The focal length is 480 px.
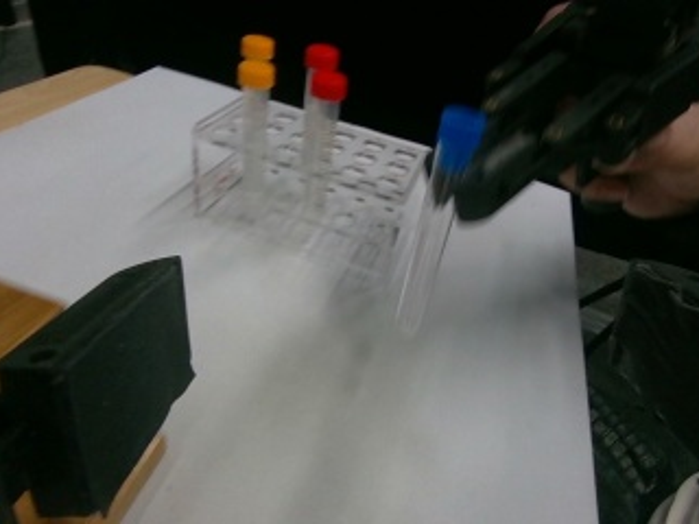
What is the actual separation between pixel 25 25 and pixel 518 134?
281.9 cm

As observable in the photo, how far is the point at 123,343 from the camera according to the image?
70 millimetres

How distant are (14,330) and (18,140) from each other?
32.1 centimetres

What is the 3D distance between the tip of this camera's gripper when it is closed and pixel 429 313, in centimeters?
21.7

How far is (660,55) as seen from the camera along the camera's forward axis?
19.3cm

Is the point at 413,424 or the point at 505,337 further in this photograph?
the point at 505,337

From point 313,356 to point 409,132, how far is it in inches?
32.22

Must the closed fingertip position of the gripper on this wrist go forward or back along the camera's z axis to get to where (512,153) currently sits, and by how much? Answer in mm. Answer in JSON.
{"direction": "forward", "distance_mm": 72}

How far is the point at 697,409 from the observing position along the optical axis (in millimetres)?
71

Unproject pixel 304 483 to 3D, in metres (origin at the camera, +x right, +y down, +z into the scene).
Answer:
(-0.021, 0.104, 0.222)

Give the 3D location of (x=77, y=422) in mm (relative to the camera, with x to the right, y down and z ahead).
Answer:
(-35, 21, 61)

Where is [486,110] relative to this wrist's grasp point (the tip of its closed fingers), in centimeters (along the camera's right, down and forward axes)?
(5.2, -7.8, 10.6)

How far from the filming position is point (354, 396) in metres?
0.263

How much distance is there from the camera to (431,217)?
7.98 inches

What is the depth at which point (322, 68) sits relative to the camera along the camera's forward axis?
32.2 centimetres

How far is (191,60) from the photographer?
1.215m

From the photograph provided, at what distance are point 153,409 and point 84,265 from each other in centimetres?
26.6

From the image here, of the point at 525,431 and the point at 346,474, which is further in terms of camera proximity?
the point at 525,431

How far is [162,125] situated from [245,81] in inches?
8.25

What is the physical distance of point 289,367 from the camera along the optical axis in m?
0.271

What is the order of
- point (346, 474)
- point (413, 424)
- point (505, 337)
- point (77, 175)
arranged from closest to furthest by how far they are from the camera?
point (346, 474) → point (413, 424) → point (505, 337) → point (77, 175)

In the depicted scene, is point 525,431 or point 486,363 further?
point 486,363

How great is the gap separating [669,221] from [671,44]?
129 millimetres

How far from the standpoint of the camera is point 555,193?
0.496 meters

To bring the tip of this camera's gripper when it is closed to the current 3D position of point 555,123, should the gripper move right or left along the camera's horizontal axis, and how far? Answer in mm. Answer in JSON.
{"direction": "right", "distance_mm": 73}

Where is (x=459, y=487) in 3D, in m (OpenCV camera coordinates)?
(0.054, 0.112, 0.232)

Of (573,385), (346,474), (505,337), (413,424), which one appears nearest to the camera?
(346,474)
